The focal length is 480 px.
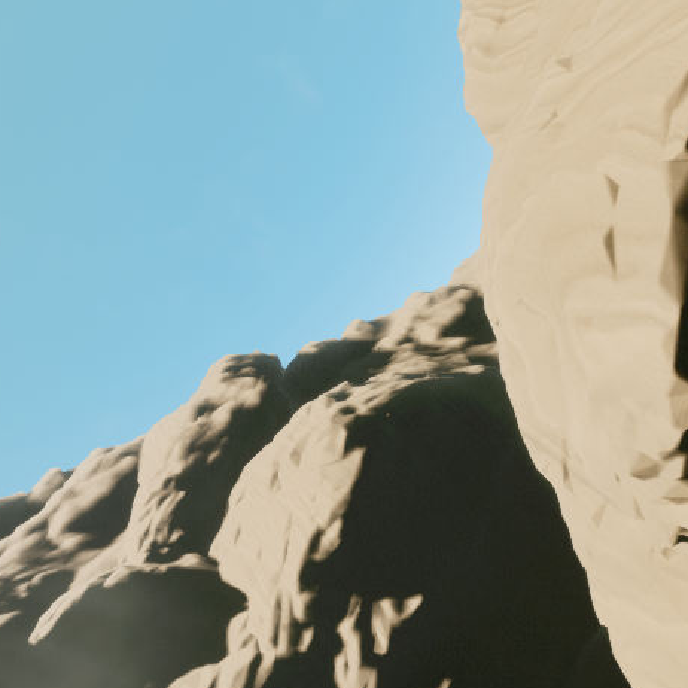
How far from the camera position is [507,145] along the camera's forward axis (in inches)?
792

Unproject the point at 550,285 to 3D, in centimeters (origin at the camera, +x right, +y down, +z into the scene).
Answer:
(583, -171, 1353)

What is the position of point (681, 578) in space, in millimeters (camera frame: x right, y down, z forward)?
(11759, 8099, 17642)

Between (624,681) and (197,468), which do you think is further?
(197,468)

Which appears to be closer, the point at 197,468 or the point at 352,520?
the point at 352,520

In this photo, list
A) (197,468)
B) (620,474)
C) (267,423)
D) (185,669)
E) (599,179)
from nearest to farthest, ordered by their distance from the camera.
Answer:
(599,179)
(620,474)
(185,669)
(197,468)
(267,423)

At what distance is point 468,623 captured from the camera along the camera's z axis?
1699 inches

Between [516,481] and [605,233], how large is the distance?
47.3 meters

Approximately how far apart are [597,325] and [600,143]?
178 inches

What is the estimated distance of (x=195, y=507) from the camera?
6500 centimetres

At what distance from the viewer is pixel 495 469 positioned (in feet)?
173

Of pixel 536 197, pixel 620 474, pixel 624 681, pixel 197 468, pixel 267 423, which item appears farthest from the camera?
pixel 267 423

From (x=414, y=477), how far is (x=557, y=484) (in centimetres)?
3247

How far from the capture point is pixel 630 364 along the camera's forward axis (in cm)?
1169

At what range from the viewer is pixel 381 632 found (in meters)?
43.3

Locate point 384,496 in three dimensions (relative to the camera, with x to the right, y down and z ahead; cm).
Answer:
(406, 1519, 4971)

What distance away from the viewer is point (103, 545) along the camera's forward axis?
71.5 m

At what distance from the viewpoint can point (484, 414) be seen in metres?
55.7

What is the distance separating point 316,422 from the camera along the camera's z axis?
56.7 metres

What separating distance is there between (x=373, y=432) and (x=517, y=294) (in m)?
39.4

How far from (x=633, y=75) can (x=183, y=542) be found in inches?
2535

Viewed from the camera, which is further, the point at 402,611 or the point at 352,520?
the point at 352,520

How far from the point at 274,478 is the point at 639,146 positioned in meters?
51.9
